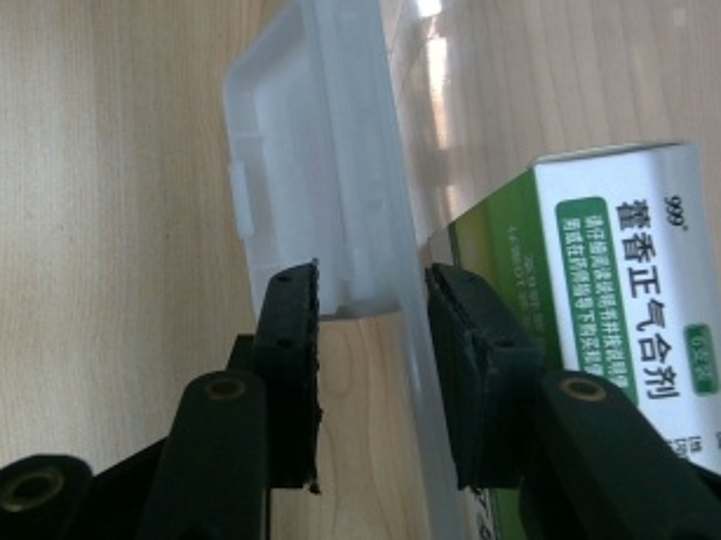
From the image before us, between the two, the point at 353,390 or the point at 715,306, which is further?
the point at 353,390

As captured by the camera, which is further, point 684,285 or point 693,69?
point 693,69

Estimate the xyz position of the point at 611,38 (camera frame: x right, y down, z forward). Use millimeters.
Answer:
(92, -85, 193)

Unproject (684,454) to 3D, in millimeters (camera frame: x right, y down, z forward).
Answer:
(56, 32, 92)

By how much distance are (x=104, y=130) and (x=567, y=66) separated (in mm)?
172

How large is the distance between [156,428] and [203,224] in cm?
7.5

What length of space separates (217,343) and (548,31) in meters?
0.17

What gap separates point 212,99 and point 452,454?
5.99 inches

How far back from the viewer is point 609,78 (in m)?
0.19

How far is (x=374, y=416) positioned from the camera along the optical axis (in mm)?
179

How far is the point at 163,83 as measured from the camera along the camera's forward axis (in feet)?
0.61

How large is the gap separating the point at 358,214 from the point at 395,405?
4.15 inches

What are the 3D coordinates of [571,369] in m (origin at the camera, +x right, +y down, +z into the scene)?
(0.034, 0.016, 0.085)

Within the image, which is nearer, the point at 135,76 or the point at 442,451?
the point at 442,451

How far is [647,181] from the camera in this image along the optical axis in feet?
0.31

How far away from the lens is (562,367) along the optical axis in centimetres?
8.6

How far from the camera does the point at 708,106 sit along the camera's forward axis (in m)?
0.19

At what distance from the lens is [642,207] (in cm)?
9.4

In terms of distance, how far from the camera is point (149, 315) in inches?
7.00

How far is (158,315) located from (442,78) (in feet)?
0.44

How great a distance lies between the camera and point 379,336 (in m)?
0.18
